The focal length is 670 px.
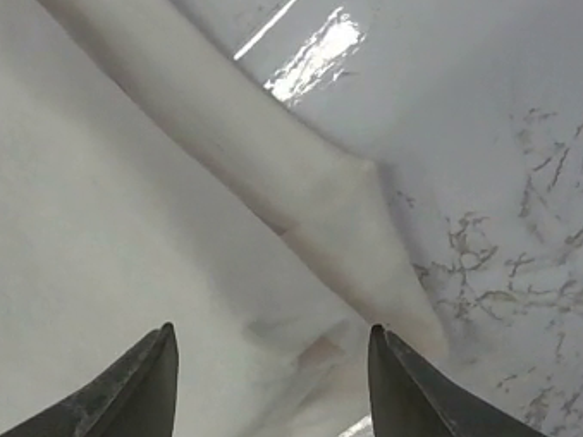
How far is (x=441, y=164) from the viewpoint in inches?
7.17

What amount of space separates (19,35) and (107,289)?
75 millimetres

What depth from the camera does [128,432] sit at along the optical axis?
101mm

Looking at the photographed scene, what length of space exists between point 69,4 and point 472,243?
5.74 inches

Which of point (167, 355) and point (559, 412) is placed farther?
point (559, 412)

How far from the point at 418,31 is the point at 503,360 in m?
0.091

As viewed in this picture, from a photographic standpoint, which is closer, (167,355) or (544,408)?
(167,355)

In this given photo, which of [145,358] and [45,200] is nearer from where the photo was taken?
[145,358]

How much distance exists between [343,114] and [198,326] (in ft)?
0.232

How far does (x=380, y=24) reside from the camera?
18.5 centimetres

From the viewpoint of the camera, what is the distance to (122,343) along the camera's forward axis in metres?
0.189

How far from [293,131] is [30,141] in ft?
0.239

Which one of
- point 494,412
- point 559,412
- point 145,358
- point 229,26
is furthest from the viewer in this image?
point 229,26

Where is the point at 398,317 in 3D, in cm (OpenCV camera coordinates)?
(2.9, 2.7, 18.5)

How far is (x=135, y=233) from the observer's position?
0.179m

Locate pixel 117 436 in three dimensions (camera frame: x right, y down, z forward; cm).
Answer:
(-2.5, 3.1, 9.5)

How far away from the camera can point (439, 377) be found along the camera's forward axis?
11.5 centimetres

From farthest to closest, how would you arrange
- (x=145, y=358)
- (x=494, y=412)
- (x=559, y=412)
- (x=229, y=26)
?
(x=229, y=26), (x=559, y=412), (x=145, y=358), (x=494, y=412)

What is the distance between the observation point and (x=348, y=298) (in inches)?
7.45

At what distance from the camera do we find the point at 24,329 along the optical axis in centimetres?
19.3

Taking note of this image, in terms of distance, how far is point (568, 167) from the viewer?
172 millimetres

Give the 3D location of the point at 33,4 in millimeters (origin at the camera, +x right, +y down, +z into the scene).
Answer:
(-75, -62, 198)

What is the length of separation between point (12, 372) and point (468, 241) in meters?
0.137
